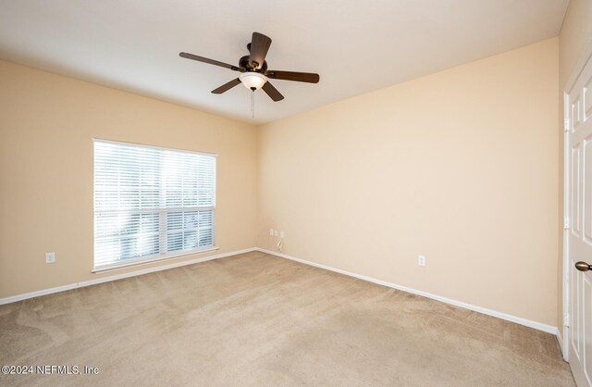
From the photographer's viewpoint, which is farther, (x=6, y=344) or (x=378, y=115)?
(x=378, y=115)

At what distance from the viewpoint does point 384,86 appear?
3.41 metres

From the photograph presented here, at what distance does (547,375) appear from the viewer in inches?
69.5

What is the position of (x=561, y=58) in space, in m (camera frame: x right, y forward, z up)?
(2.25, 2.15, 1.14)

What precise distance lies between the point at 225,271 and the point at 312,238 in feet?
5.03

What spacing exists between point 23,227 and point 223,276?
2.41 m

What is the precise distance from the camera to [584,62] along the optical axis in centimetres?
152

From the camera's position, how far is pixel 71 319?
2484 mm

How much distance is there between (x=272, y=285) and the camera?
11.3 ft

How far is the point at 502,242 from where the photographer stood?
8.36ft

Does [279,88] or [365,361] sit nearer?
[365,361]

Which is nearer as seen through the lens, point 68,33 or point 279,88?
point 68,33

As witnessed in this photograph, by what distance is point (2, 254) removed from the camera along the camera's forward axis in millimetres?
2842

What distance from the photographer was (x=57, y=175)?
319cm

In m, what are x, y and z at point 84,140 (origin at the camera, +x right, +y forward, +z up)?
(-2.81, 3.37, 0.71)

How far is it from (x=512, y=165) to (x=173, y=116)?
4.62 m

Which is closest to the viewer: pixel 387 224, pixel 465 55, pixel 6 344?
pixel 6 344

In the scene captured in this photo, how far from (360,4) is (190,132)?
3441mm

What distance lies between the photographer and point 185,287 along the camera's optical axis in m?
3.36

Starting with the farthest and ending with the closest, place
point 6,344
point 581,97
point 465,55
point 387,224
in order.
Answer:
point 387,224 → point 465,55 → point 6,344 → point 581,97

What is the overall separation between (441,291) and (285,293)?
1.84 m

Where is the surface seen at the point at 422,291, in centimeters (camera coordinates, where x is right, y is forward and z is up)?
(155, 310, -119)

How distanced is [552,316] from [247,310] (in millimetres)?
2877
